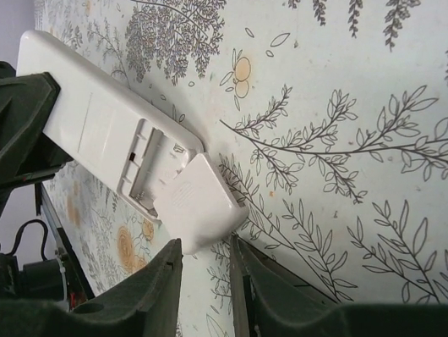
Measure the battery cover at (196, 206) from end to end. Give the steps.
Real size ≈ 3.8 cm
Edge pixels: (174, 178), (222, 239)
Size in pixels = √((222 - 174)² + (239 - 178)²) = 78 px
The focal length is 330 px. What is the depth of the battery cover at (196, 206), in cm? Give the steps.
Distance from the camera = focal length × real size / size in pixels = 330 × 3.8 / 78 = 16.1 cm
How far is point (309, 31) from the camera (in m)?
0.11
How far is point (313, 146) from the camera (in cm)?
11.3
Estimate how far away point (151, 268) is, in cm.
10.6
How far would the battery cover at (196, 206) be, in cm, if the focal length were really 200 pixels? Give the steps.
Distance from the camera = focal length × real size / size in pixels = 200 × 3.8 / 78 = 9.7 cm
